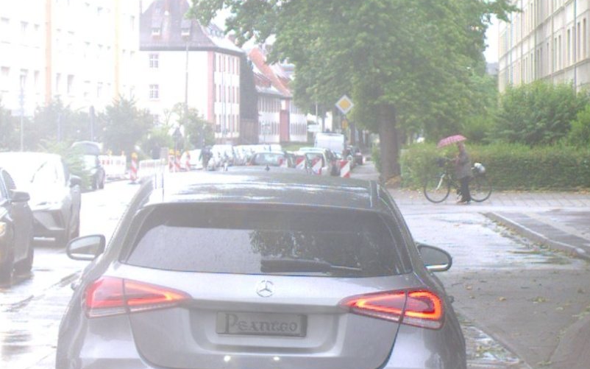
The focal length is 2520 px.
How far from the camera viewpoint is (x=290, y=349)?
10177 millimetres

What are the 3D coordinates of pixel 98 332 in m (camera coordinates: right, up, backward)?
(-0.80, -0.60, -10.21)

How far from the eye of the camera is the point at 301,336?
10.2 m

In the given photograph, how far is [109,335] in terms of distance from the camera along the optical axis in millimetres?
10223

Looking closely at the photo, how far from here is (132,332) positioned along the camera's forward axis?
1023cm

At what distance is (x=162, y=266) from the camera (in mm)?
10168

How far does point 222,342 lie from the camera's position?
33.4 feet

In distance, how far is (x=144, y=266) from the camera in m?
10.2

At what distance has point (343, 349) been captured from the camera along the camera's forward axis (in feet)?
33.5

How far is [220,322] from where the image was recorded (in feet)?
33.2
